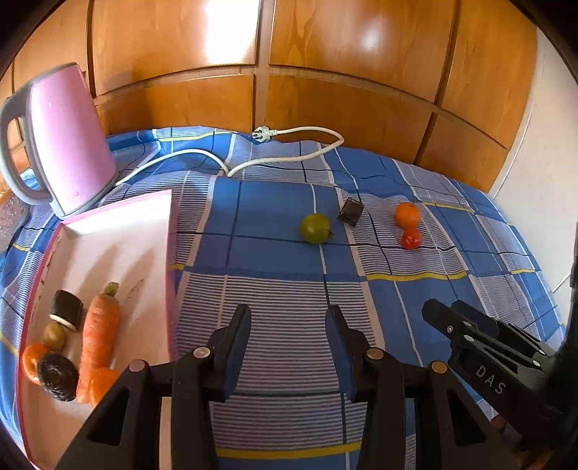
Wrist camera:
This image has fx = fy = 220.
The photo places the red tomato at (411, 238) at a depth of 9.5 in.
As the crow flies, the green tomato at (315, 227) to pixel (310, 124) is 11.2 in.
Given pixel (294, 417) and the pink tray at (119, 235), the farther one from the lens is the pink tray at (119, 235).
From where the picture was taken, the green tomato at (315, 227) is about 8.9 in away.
